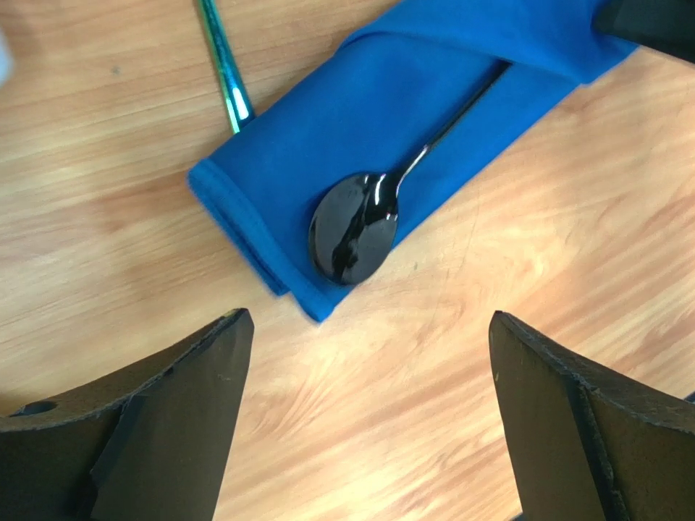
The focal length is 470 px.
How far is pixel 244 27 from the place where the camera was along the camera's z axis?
0.183m

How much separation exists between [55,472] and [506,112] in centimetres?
21.4

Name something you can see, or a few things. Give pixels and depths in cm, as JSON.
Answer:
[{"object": "fork", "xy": [224, 66], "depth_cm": 18.1}, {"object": "wooden table", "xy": [610, 282], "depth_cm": 29.6}, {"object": "black spoon", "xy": [355, 228], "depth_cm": 19.3}, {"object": "napkin", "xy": [414, 119], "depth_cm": 20.6}]

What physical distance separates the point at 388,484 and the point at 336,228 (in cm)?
15.5

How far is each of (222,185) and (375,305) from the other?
0.098 meters

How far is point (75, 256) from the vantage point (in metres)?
0.177

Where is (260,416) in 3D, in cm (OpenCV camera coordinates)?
(-4.0, 7.2, 21.9)

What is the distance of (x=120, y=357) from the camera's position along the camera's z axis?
0.624 ft

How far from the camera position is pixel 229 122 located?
188 millimetres

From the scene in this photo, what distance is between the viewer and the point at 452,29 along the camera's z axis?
0.633 feet

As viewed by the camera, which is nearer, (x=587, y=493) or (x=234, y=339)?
(x=587, y=493)

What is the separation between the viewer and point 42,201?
170 millimetres

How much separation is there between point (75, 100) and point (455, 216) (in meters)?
0.168

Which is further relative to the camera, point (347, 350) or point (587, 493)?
point (347, 350)

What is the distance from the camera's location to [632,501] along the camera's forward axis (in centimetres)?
6.5

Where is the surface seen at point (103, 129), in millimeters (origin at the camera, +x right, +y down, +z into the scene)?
(-87, -47, 172)

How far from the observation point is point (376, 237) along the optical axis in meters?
0.198

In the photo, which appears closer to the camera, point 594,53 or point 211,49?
point 211,49
